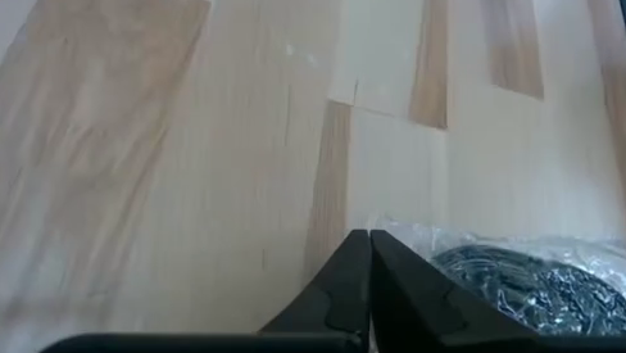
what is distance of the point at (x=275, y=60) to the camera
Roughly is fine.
14 centimeters
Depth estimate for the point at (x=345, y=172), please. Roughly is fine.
13 centimeters
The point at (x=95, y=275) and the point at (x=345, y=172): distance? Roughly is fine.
7 centimeters
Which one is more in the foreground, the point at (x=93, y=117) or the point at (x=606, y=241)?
The point at (x=93, y=117)
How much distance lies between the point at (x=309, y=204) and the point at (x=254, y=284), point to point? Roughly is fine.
3 centimeters
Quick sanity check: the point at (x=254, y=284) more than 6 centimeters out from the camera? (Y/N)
Y
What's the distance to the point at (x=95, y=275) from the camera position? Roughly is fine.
10 centimeters
